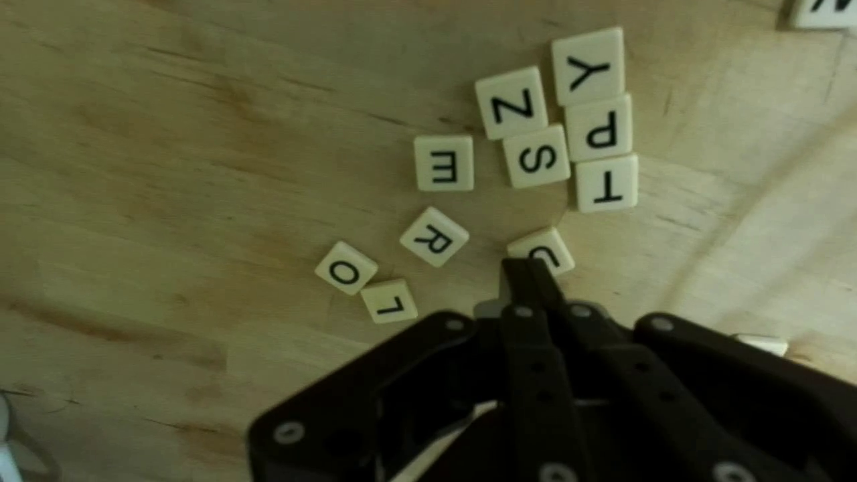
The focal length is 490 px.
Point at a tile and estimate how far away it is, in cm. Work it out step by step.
Pixel: (510, 94)
Opposite edges: (481, 111), (544, 96)
Apparent size = √((544 - 481)² + (111 - 96)²) = 65 px
Actual size ≈ 1.9 cm
Distance from the camera = focal length · actual size / apparent size = 490 · 1.9 / 65 = 14.3 cm
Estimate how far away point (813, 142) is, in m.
0.148
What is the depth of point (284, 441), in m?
0.083
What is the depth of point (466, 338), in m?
0.117
